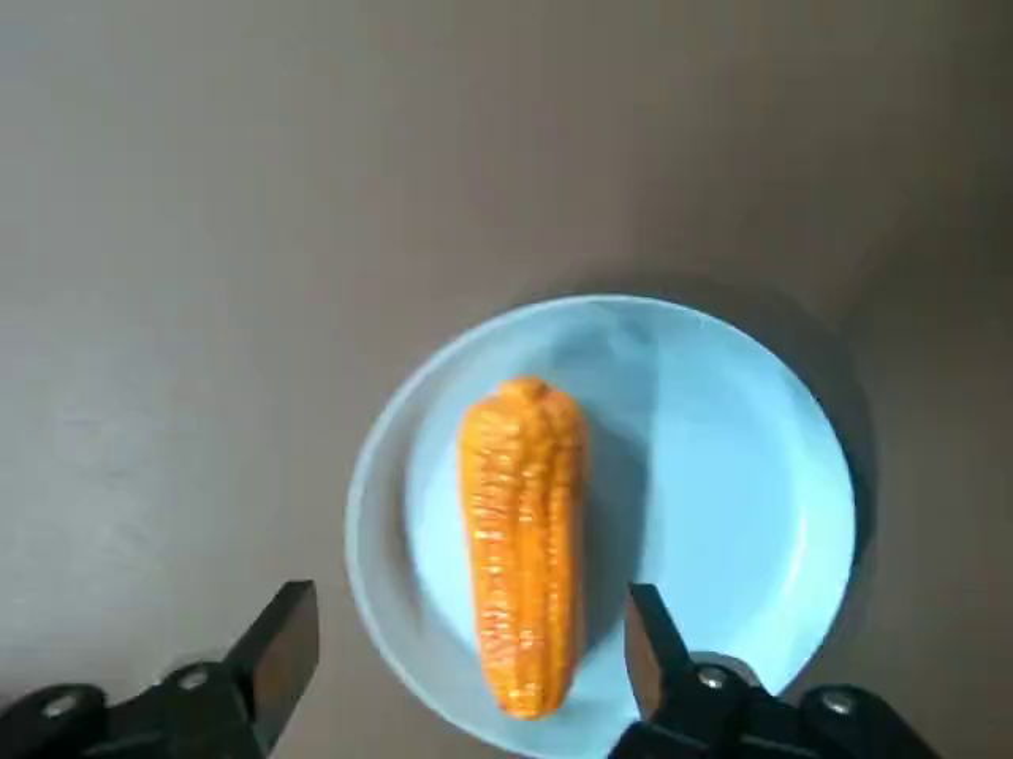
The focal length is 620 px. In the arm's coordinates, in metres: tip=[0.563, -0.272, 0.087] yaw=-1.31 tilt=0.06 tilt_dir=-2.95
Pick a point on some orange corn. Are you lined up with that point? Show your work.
Orange corn: pixel (526, 434)
Going straight down, the gripper lands at: (483, 521)
Error right in the picture: about 0.014 m
Error up in the picture: about 0.030 m
Picture right, in the arm's axes = (cos(yaw), sin(yaw)) = (cos(-1.31), sin(-1.31)) = (0.258, -0.966)
Picture up, in the arm's axes = (-sin(yaw), cos(yaw)) = (0.966, 0.258)
Move = error right * picture right + error up * picture up = 0.014 * (0.258, -0.966) + 0.030 * (0.966, 0.258) = (0.033, -0.006) m
New position = tip + move = (0.563, -0.272) + (0.033, -0.006) = (0.596, -0.278) m
Distance to move = sqrt(0.033^2 + (-0.006)^2) = 0.034 m
Lined up (within 0.02 m)? 0.034 >= 0.02, so no
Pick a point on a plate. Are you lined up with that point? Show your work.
Plate: pixel (719, 505)
Going straight down, the gripper lands at: (483, 521)
Error right in the picture: about 0.089 m
Error up in the picture: about -0.008 m, after correcting for the viewing angle (in raw pixels, the point is above the landing spot)
Picture right, in the arm's axes = (cos(yaw), sin(yaw)) = (cos(-1.31), sin(-1.31)) = (0.258, -0.966)
Picture up, in the arm's axes = (-sin(yaw), cos(yaw)) = (0.966, 0.258)
Move = error right * picture right + error up * picture up = 0.089 * (0.258, -0.966) + (-0.008) * (0.966, 0.258) = (0.015, -0.088) m
New position = tip + move = (0.563, -0.272) + (0.015, -0.088) = (0.578, -0.360) m
Distance to move = sqrt(0.015^2 + (-0.088)^2) = 0.089 m
Lined up (within 0.02 m)? 0.089 >= 0.02, so no
